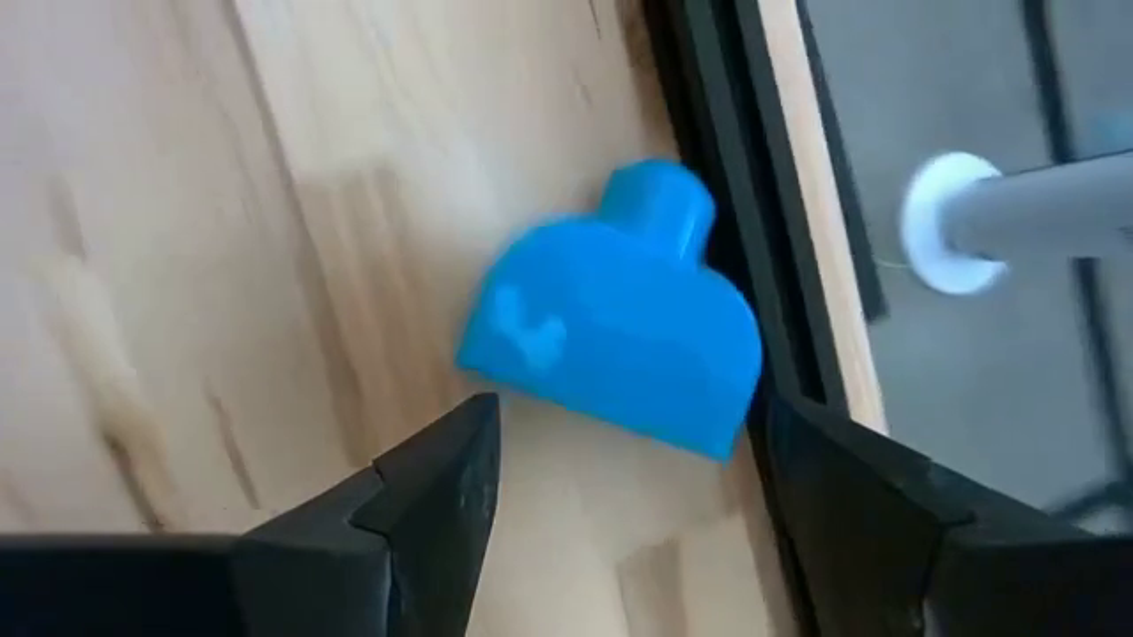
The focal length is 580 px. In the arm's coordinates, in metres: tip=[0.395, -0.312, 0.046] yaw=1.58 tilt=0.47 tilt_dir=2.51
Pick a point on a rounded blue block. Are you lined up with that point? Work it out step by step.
Rounded blue block: at (609, 345)
Going straight down, the gripper lands at: (618, 415)
Gap right in the picture ~ -0.002 m
Gap up in the picture ~ 0.014 m
Picture right, in the arm's axes = (cos(yaw), sin(yaw)) = (cos(1.58), sin(1.58)) = (-0.009, 1.000)
Picture up, in the arm's axes = (-sin(yaw), cos(yaw)) = (-1.000, -0.009)
Move = gap right * picture right + gap up * picture up = -0.002 * (-0.009, 1.000) + 0.014 * (-1.000, -0.009) = (-0.014, -0.002) m
Target = tip + move = (0.395, -0.312) + (-0.014, -0.002) = (0.381, -0.314) m
Length of the move = sqrt((-0.014)**2 + (-0.002)**2) = 0.014 m
Lined up (within 0.02 m)? 0.014 < 0.02, so yes
